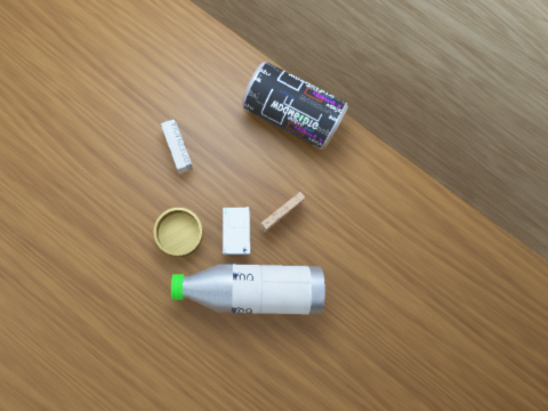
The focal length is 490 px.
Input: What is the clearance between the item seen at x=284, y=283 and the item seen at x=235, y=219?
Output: 0.015 metres
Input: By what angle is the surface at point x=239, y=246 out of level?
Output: 0 deg
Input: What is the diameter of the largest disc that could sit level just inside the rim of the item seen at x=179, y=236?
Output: 0.054 metres
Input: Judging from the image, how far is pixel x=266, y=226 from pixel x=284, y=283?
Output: 0.074 metres
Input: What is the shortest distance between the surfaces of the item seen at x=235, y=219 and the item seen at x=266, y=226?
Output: 0.013 metres
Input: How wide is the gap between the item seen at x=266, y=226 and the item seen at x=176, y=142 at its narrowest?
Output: 0.115 metres
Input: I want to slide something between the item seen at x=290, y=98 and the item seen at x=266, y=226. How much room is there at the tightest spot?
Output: 0.064 metres
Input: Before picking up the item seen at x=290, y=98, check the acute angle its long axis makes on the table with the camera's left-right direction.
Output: 28 deg
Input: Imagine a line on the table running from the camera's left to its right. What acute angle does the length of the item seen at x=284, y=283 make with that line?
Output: 0 deg
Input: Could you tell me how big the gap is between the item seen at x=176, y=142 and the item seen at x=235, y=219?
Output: 0.068 metres
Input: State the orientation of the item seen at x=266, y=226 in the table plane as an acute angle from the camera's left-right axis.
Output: 40 deg
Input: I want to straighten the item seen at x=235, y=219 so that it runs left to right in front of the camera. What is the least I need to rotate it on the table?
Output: 88 deg
